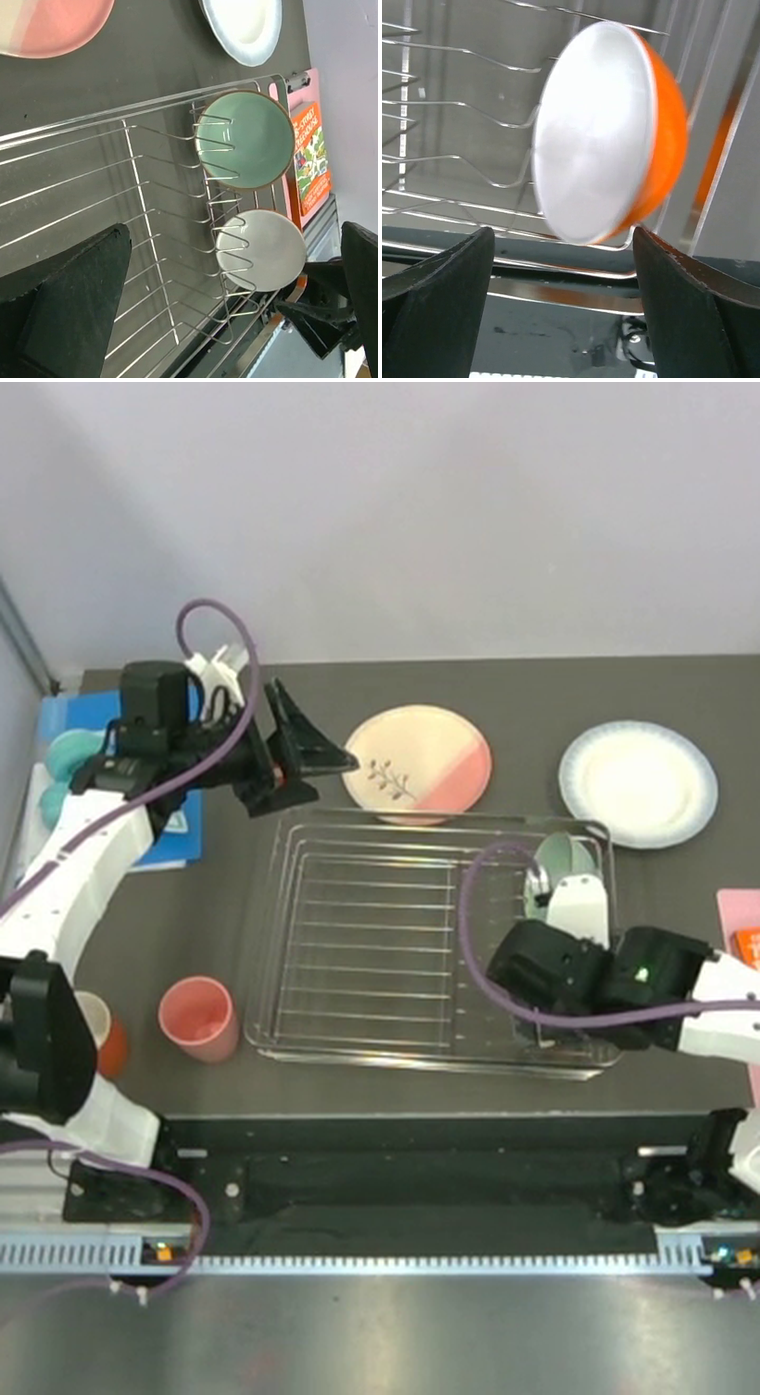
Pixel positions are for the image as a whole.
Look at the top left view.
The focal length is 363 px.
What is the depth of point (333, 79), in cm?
79.8
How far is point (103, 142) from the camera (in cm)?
36.9
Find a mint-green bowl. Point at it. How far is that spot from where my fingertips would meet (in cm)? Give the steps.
Where the fingertips would meet: at (233, 231), depth ≈ 14.9 cm
Mint-green bowl: at (246, 140), depth ≈ 43.3 cm
Ahead = object depth - fingertip depth = 43.3 - 14.9 = 28.4 cm
Right of the fingertips ≈ 1.7 cm
Down from the fingertips ≈ -7.2 cm
Distance = sqrt(ahead^2 + right^2 + down^2) = sqrt(28.4^2 + 1.7^2 + (-7.2)^2) = 29.3 cm
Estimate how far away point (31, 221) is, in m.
0.31
